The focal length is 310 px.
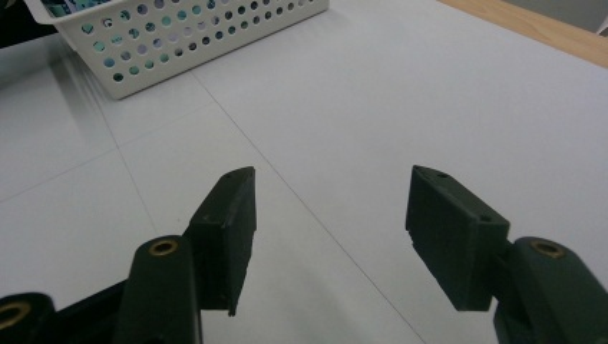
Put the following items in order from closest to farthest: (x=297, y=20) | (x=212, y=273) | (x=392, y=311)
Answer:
(x=212, y=273) → (x=392, y=311) → (x=297, y=20)

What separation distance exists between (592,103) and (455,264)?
0.279m

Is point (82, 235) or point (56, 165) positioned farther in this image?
point (56, 165)

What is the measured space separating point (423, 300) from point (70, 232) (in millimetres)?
233

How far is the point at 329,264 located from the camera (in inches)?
7.46

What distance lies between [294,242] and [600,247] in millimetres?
183

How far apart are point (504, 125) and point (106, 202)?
1.021 ft

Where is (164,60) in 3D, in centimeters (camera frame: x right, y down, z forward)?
(-13.5, -10.7, 30.1)

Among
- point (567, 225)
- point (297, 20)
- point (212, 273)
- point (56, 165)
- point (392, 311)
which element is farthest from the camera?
point (297, 20)

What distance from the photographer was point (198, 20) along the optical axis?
29.4cm

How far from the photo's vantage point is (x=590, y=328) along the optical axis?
0.048 metres

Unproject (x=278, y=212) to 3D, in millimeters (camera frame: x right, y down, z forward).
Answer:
(-17, 28, 214)

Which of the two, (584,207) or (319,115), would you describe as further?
(319,115)

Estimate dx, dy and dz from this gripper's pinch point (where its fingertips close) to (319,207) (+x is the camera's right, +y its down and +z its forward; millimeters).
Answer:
(2, 18, 102)

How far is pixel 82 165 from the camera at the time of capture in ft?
0.824

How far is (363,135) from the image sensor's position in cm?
25.1

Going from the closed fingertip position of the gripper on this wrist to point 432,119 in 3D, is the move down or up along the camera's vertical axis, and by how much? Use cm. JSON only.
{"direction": "up", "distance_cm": 4.9}

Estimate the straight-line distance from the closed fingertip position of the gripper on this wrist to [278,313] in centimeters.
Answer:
9.8

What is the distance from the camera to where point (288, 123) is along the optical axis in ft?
0.871

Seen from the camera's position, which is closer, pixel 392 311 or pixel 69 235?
pixel 392 311

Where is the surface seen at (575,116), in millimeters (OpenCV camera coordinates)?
(219, -44, 249)

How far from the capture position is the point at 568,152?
0.228m

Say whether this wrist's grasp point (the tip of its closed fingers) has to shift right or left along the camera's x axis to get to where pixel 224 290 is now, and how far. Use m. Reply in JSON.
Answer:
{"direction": "left", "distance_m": 0.028}

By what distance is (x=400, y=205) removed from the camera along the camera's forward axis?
21.1 centimetres

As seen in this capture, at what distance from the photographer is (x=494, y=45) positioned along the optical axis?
31.5 cm

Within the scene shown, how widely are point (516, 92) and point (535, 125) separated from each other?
0.041 meters

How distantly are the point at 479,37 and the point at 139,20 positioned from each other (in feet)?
1.085
